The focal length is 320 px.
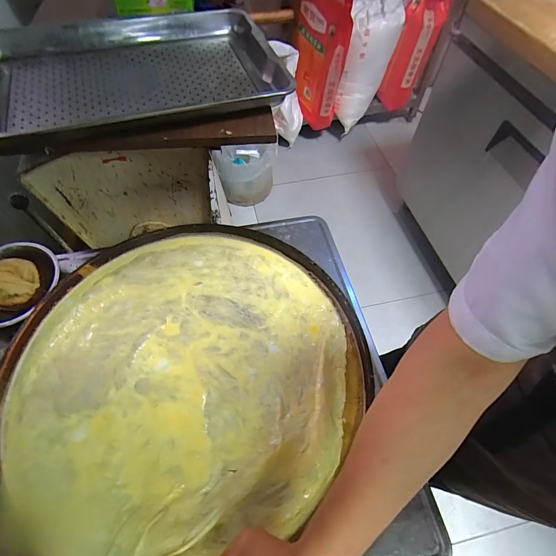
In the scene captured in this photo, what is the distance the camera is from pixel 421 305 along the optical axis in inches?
57.24

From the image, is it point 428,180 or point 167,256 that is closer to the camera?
point 167,256

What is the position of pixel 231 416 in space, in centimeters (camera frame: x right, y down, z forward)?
(-6.5, 19.6, 44.5)

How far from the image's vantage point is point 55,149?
23.15 inches

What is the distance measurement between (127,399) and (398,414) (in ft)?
1.233

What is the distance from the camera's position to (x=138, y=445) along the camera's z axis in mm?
423

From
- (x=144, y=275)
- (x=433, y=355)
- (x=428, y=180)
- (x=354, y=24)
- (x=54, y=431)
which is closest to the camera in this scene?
(x=433, y=355)

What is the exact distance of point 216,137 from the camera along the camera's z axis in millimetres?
628

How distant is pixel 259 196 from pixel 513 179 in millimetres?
1146

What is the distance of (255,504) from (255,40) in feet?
3.094

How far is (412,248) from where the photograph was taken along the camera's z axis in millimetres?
1718

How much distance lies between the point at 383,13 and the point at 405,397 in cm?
200.1

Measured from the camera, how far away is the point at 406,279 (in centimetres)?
152.4

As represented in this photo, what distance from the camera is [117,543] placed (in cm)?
36.3

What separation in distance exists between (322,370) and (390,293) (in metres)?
1.099

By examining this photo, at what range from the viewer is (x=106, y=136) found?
583mm

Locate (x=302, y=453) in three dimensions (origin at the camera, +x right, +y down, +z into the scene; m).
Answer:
(0.032, 0.232, 0.417)

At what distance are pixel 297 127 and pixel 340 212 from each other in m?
0.613

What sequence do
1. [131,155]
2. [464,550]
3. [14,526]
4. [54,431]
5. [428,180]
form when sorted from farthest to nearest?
[428,180]
[464,550]
[131,155]
[54,431]
[14,526]

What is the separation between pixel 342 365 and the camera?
484 millimetres

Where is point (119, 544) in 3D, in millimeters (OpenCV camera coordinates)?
(-186, 313, 360)

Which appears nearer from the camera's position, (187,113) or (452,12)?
(187,113)
